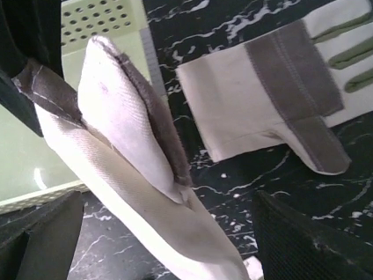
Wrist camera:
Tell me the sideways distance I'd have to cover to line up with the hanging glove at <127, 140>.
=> Left: 1.1 centimeters.
